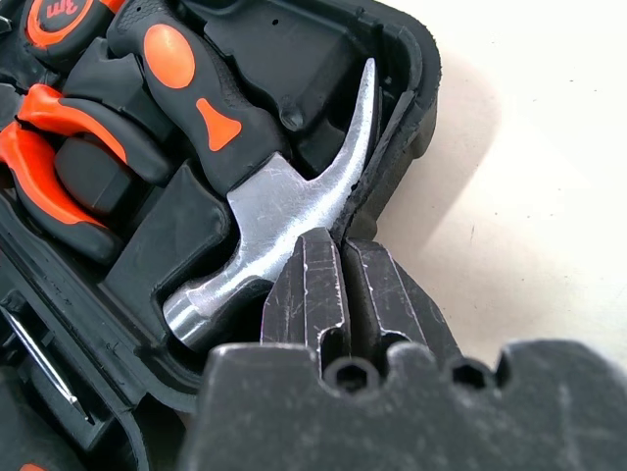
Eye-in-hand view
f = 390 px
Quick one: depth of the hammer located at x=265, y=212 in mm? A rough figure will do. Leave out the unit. 123
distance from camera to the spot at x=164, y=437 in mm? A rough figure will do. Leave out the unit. 116
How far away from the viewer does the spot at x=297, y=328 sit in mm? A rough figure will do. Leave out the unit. 63
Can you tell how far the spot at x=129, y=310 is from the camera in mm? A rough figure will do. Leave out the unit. 131
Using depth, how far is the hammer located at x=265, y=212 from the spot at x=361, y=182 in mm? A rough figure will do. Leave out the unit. 34
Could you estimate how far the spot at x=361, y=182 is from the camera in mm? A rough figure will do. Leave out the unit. 105
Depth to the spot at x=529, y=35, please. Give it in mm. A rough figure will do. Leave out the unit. 128
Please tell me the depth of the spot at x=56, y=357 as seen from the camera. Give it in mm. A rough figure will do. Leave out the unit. 142
